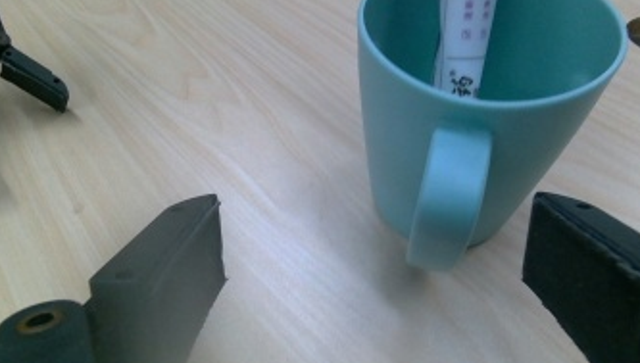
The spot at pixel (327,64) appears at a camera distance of 11.4 in.
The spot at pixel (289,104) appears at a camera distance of 10.6 in.
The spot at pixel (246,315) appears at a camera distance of 7.3 in.
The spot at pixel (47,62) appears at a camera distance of 12.5 in.
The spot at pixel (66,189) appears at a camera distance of 9.5 in.
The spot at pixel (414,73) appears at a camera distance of 7.7 in.
